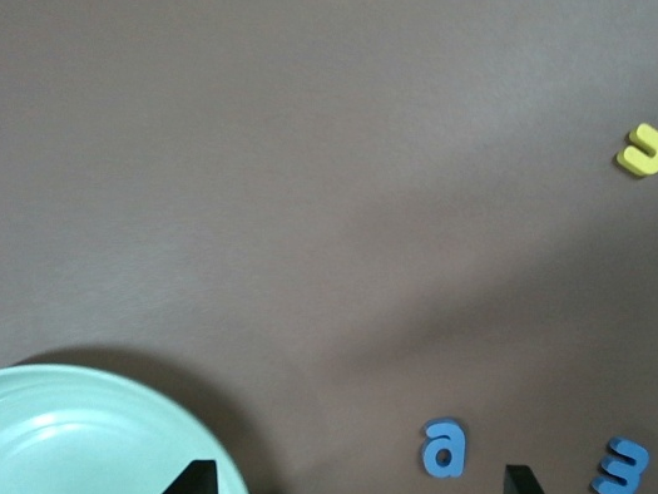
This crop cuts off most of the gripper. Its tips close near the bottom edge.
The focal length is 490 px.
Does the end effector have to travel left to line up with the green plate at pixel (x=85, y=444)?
Yes
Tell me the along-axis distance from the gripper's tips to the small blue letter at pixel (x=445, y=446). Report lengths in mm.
Estimated 115 mm.
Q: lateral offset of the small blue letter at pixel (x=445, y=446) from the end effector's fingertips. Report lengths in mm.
About 41 mm to the right.
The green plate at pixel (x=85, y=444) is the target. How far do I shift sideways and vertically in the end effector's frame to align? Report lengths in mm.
Shift 156 mm to the left and 22 mm down.
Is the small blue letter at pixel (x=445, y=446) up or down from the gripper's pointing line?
Go down.
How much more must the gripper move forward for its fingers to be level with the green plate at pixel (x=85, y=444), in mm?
That'd be 95 mm.
